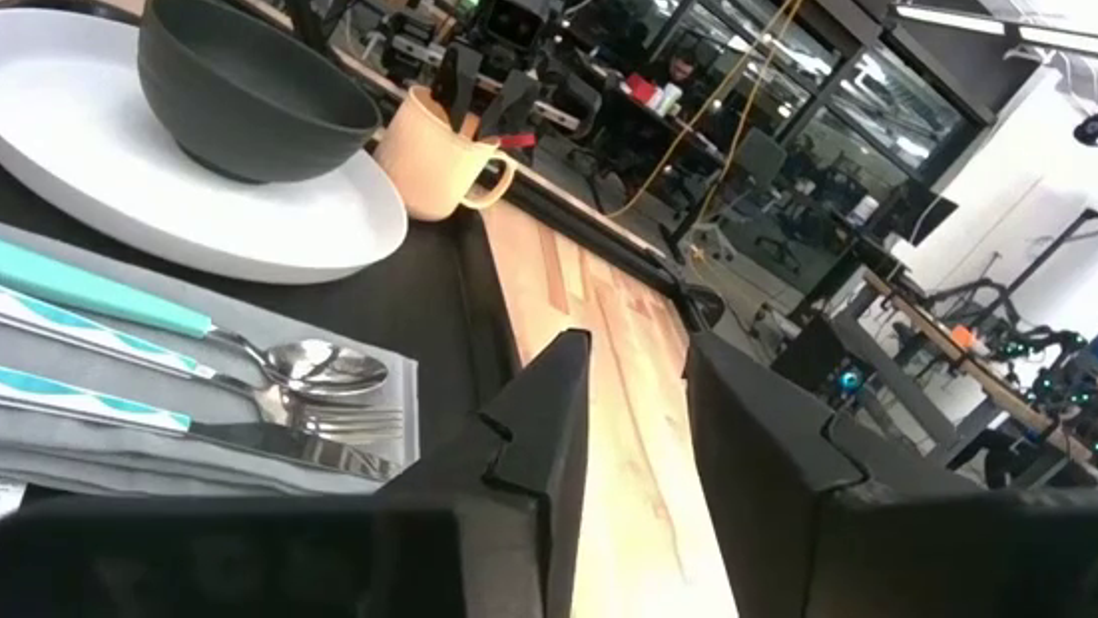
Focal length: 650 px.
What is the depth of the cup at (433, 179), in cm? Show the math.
Actual size ≈ 9.8 cm
Endpoints: (411, 216), (473, 116)
Apparent size = √((473 - 411)² + (216 - 116)²) = 118 px
Distance = focal length × actual size / apparent size = 650 × 9.8 / 118 = 54.0 cm
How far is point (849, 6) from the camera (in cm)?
471.2
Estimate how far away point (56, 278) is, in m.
0.264
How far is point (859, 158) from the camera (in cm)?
501.0
